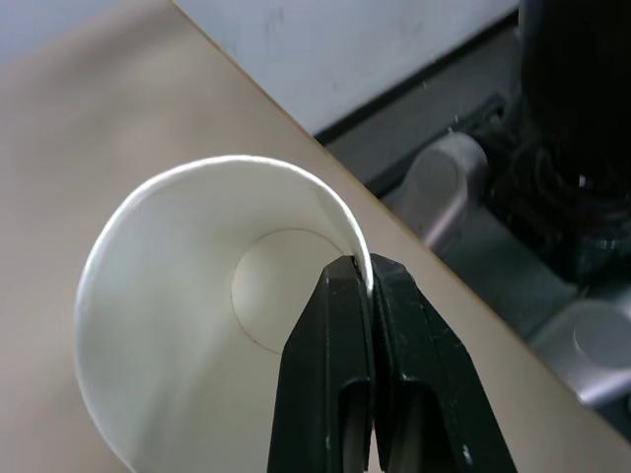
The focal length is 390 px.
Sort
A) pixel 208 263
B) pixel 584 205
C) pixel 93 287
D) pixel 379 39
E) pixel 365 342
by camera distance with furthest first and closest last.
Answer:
1. pixel 379 39
2. pixel 584 205
3. pixel 208 263
4. pixel 93 287
5. pixel 365 342

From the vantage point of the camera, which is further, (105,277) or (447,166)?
(447,166)

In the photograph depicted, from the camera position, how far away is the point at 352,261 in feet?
0.290

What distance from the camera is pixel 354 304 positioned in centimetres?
7.1

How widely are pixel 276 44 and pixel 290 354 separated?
2.719 feet

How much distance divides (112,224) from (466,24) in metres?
1.157

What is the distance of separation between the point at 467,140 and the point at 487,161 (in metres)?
0.035

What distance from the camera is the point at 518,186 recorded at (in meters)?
0.407

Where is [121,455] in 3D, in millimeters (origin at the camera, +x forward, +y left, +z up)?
(82, 42, -47)

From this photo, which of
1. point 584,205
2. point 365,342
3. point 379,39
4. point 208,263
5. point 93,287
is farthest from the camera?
point 379,39

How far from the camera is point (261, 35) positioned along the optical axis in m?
0.748

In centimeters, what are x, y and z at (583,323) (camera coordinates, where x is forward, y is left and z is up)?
(39.3, -27.4, -8.8)

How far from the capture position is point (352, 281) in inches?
3.04

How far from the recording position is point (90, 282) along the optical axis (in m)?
0.087

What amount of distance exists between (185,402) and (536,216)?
40.3cm

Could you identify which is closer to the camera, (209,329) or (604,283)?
(209,329)

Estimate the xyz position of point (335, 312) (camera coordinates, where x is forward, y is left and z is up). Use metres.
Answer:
(0.069, -0.004, -0.013)

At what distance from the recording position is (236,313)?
0.153 meters

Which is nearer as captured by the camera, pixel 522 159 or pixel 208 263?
pixel 208 263

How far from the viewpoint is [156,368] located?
105mm

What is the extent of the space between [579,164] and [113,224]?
36.7 centimetres

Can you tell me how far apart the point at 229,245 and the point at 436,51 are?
42.40 inches

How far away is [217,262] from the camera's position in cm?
14.2
